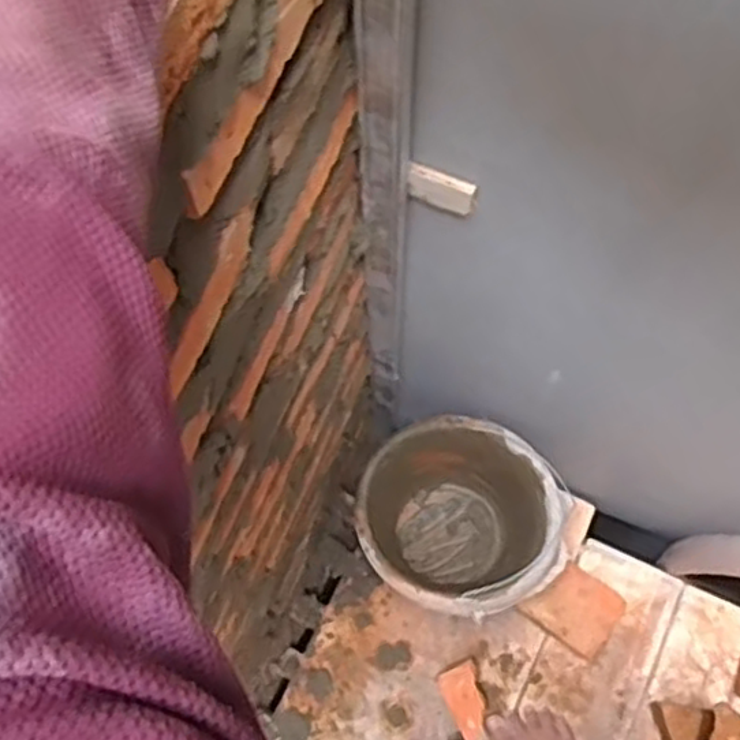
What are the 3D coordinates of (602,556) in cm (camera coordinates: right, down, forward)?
(34.8, 27.9, 129.0)

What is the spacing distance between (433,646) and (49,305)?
1159 mm

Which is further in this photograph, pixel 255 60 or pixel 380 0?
pixel 380 0

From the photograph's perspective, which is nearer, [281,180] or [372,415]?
[281,180]

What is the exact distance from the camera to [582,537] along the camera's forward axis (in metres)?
1.302

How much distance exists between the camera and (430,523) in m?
1.261

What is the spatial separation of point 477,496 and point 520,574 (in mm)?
196

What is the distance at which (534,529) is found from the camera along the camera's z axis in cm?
113.1

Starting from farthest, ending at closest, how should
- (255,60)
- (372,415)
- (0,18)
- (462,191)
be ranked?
1. (372,415)
2. (462,191)
3. (255,60)
4. (0,18)

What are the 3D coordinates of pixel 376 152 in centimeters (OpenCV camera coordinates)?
(0.5, -16.4, 64.4)

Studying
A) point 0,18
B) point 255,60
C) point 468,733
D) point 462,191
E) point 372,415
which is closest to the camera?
point 0,18

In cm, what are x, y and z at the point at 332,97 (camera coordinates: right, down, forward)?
(-2.4, -17.4, 54.5)

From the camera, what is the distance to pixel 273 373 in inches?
26.15

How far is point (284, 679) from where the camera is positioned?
1241mm

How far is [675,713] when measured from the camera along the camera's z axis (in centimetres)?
116.1

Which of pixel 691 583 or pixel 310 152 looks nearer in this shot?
pixel 310 152

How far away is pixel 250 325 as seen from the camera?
55.1cm

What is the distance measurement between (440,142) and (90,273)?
500mm

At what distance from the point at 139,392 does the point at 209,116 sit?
0.231 metres

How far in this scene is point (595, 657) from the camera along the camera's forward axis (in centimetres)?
121.3

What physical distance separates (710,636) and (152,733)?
1.262 metres

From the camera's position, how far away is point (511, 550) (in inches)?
46.64

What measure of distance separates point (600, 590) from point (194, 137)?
101.2 cm
